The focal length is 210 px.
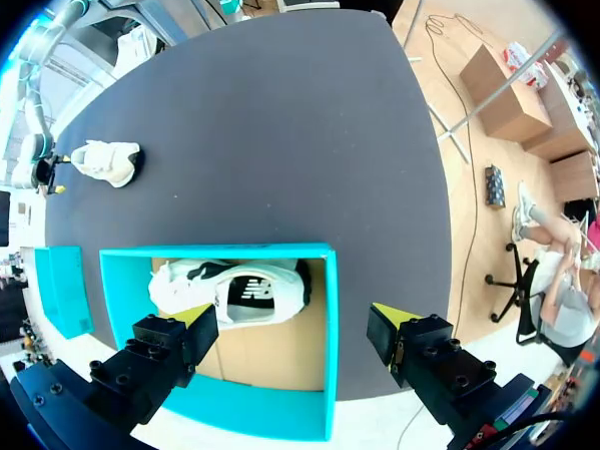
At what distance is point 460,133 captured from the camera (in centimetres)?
102.2

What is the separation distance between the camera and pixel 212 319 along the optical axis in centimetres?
10.0

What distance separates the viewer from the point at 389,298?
12.85 inches

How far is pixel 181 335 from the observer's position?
67mm

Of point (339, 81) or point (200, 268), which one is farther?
point (339, 81)

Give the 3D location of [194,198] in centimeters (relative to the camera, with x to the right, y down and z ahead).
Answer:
(-19.9, -5.0, 36.5)

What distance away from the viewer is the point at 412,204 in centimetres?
32.9

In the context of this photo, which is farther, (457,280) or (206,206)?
(457,280)

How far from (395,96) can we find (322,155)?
208 millimetres

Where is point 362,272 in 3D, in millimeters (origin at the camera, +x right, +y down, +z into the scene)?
(102, 77, 333)

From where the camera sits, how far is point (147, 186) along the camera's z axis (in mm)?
381

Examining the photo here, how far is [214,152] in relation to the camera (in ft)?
1.199

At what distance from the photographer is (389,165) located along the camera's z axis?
335mm

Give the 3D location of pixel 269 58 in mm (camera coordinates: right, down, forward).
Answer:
(-64, -375, 366)

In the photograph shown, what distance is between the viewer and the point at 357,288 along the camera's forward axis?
332mm

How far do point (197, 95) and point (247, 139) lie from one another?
0.647ft

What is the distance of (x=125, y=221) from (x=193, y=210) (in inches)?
8.74

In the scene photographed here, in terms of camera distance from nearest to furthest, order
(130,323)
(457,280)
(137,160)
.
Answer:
1. (130,323)
2. (137,160)
3. (457,280)

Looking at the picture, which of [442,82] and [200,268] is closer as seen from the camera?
[200,268]

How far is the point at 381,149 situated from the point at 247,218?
262 millimetres

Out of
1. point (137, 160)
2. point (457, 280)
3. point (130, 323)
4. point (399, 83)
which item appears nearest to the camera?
point (130, 323)

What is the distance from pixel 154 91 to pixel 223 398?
76.0 cm

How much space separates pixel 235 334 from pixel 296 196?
0.895ft
